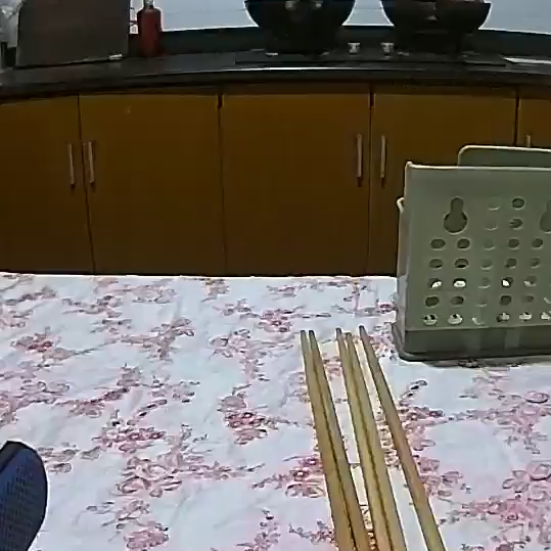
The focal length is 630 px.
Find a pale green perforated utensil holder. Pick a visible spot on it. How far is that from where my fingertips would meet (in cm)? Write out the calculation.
Where the fingertips would meet: pixel (307, 427), depth ~ 13.1 cm
Pale green perforated utensil holder: pixel (490, 259), depth ~ 42.6 cm
Forward = object depth - fingertip depth = 42.6 - 13.1 = 29.5 cm
Right of the fingertips ~ 12.6 cm
Down from the fingertips ~ -3.7 cm
Straight-line distance = sqrt(forward**2 + right**2 + down**2) = sqrt(29.5**2 + 12.6**2 + (-3.7)**2) = 32.3 cm
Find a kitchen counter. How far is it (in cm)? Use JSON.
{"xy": [413, 64], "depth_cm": 154.1}
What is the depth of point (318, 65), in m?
1.526
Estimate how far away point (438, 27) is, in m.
1.671
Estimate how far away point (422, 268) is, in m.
0.429
